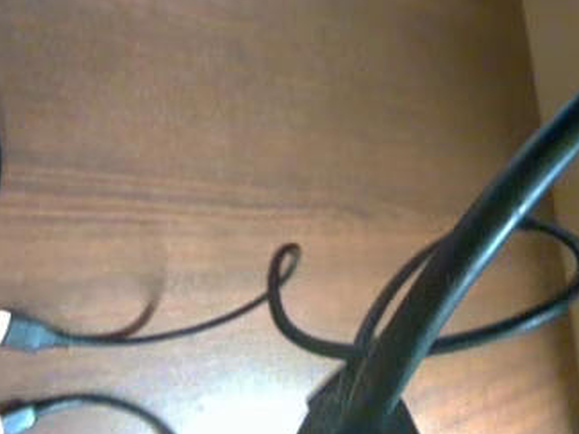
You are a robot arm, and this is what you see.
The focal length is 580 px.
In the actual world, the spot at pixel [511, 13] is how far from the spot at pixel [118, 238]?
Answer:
73.5 centimeters.
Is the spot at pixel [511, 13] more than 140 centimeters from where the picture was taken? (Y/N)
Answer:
N.
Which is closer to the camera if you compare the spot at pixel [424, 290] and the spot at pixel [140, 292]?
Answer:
The spot at pixel [424, 290].
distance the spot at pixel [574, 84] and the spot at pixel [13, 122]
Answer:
77.9 centimeters.
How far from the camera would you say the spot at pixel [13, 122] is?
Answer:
42.5 centimeters.
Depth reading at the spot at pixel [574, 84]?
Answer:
85.7 centimeters.
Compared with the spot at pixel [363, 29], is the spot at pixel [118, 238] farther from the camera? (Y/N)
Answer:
N.
